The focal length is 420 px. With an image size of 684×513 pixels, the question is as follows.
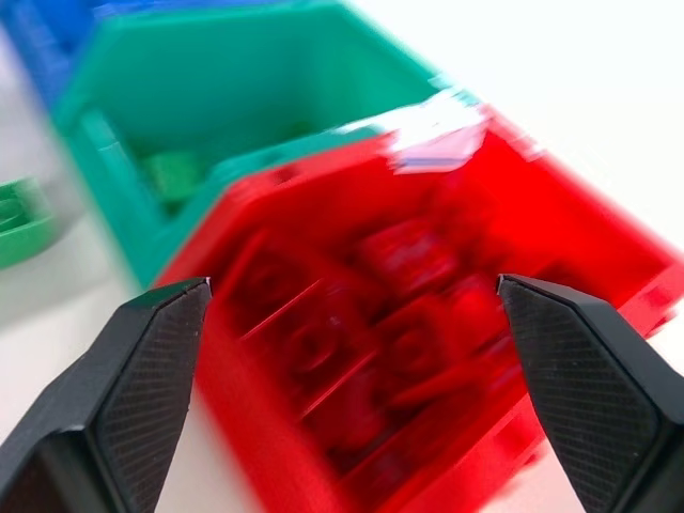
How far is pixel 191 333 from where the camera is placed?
89 millimetres

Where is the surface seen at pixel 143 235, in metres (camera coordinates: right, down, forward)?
(-0.073, -0.007, 0.162)

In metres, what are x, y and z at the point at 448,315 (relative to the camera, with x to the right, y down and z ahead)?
(0.045, 0.024, 0.167)

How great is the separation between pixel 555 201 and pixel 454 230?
0.147 ft

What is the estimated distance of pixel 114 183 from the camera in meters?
0.174

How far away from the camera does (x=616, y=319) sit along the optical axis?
72mm

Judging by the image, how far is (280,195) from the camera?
0.136 meters

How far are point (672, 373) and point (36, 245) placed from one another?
0.235 metres

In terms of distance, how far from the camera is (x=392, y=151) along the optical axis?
0.162 meters

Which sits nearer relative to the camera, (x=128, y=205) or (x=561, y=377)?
(x=561, y=377)

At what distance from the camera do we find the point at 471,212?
0.675 feet

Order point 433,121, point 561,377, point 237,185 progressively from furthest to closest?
1. point 433,121
2. point 237,185
3. point 561,377

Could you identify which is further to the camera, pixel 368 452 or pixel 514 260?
pixel 514 260

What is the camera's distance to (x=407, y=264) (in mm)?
178

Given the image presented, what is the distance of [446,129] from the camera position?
0.588 feet

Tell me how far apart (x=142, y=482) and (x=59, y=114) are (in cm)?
19.4

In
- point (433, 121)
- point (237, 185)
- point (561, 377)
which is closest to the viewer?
point (561, 377)

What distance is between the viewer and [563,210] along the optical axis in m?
0.182

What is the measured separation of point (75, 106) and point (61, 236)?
65 mm

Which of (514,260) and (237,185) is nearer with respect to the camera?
(237,185)

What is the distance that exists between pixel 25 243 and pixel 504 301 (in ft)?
0.671

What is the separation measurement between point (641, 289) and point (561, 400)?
100mm

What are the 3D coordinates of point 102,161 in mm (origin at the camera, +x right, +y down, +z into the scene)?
(-100, -40, 181)
